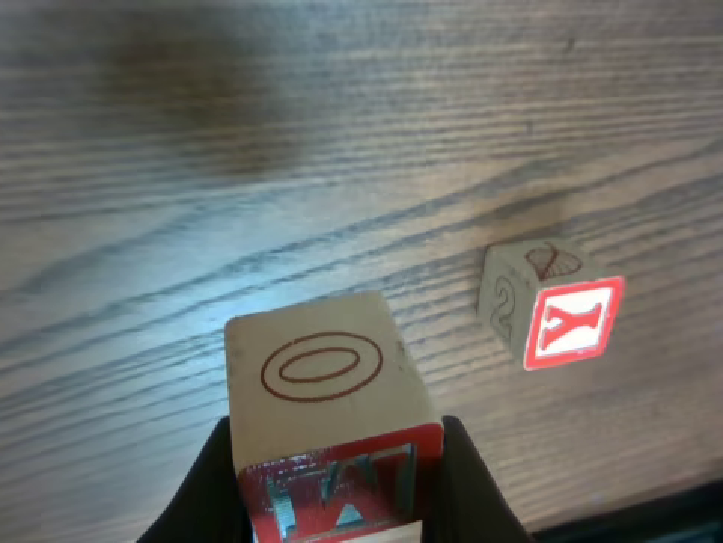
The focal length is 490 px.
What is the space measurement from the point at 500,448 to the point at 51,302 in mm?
190

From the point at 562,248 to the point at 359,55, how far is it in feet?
0.31

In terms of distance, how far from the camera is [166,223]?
0.443 ft

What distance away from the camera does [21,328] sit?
0.448 feet

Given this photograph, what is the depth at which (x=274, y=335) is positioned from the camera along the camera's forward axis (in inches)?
3.35

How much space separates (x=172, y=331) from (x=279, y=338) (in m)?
0.08

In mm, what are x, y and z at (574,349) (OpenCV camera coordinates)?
(68, 25, 160)

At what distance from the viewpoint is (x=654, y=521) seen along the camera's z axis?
0.29 m

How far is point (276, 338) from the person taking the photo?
8.4 cm

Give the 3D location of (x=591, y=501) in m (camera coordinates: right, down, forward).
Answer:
(0.123, 0.123, 0.268)

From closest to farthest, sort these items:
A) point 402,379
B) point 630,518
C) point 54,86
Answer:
point 402,379, point 54,86, point 630,518

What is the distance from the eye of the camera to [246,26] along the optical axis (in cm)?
11.8

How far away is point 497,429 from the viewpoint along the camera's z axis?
217 millimetres

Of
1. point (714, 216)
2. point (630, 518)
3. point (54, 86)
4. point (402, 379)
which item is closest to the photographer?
point (402, 379)

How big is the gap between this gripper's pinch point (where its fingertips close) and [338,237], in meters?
0.07

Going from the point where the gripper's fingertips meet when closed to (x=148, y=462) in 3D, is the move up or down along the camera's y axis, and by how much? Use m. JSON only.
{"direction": "down", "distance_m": 0.035}

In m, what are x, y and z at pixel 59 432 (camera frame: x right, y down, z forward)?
(-0.101, 0.054, 0.157)

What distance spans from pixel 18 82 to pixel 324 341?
0.319 feet

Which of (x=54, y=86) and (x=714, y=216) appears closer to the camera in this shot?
(x=54, y=86)

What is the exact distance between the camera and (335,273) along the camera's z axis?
15.8 cm

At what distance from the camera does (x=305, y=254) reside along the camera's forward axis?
15.2cm

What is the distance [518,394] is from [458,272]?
7.2cm

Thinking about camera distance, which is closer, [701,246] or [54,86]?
[54,86]

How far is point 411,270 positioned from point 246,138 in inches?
2.73

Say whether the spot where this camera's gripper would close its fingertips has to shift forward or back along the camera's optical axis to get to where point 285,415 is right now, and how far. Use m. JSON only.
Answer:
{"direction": "back", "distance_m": 0.024}

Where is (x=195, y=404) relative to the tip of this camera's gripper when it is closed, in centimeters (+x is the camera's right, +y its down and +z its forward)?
(-5.1, 1.2, 7.2)
